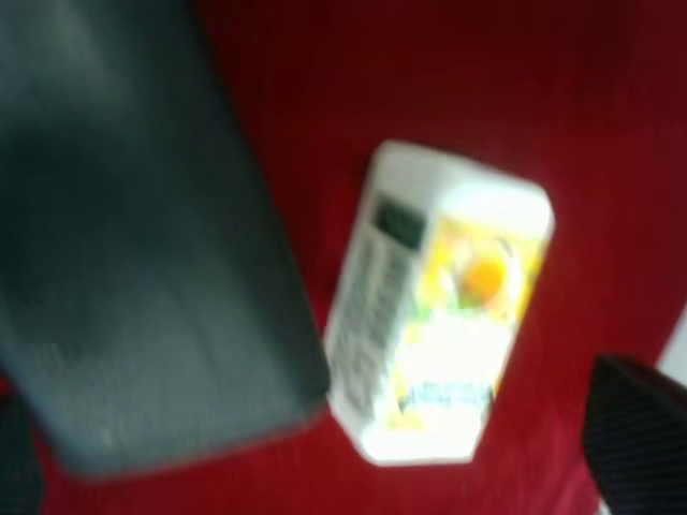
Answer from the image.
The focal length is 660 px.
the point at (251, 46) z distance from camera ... 0.169 meters
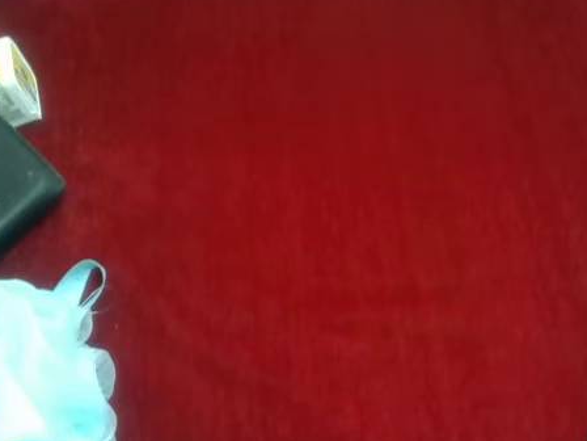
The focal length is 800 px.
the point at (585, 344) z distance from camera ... 0.374 meters
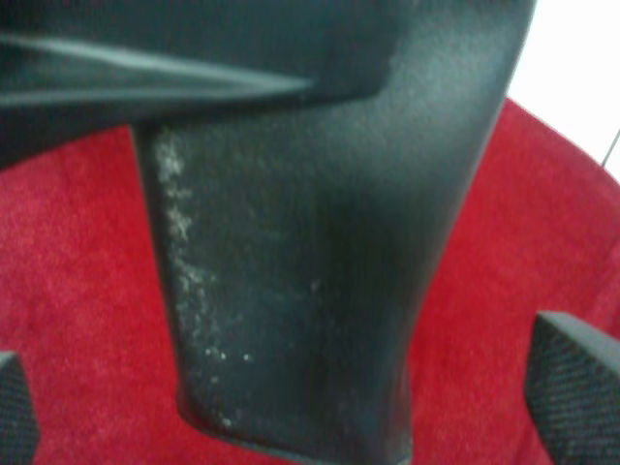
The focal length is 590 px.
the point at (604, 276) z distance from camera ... 0.333 meters
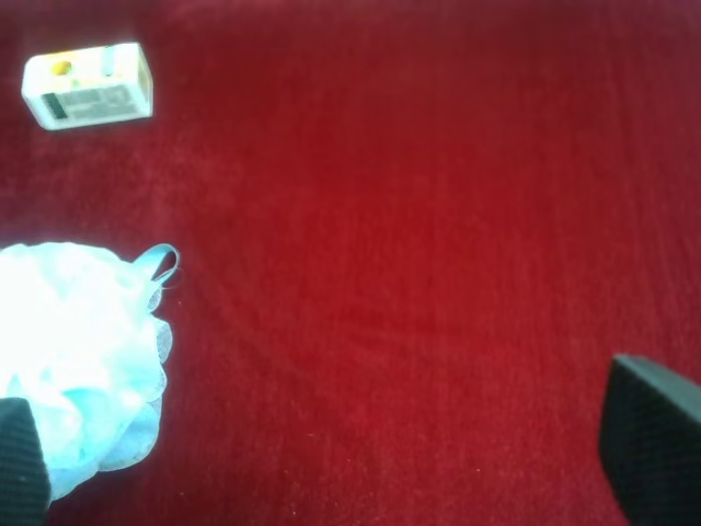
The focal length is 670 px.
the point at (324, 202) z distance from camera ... 0.460 meters
